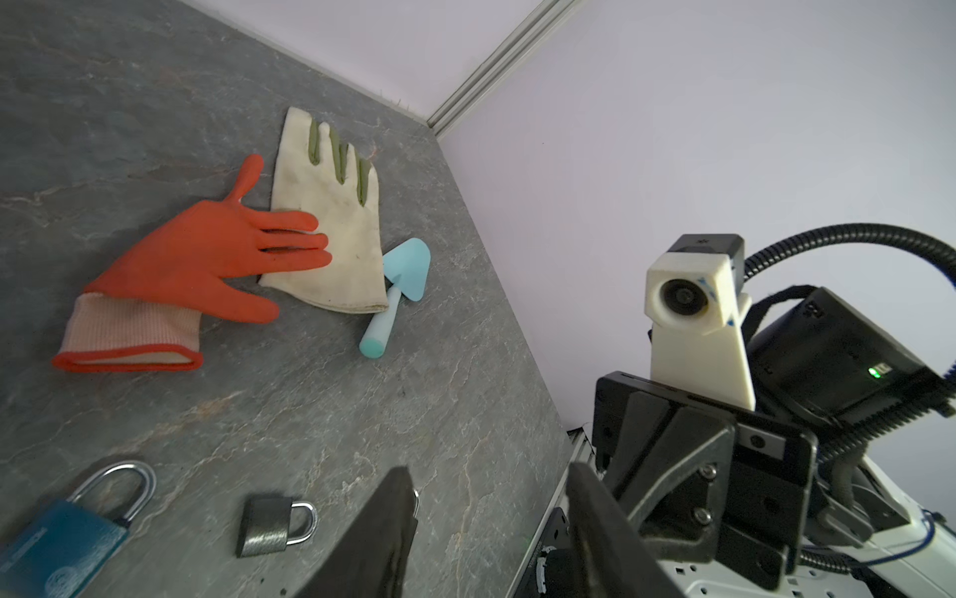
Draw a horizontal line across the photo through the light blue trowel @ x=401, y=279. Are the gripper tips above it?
No.
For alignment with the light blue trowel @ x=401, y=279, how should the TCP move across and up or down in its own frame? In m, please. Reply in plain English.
To center the light blue trowel @ x=401, y=279 on the tool axis, the gripper moves 0.104 m to the left and 0.094 m down.
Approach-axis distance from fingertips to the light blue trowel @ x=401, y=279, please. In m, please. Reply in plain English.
The forward offset of the light blue trowel @ x=401, y=279 from the gripper's fingertips along the tool axis is 0.345 m.
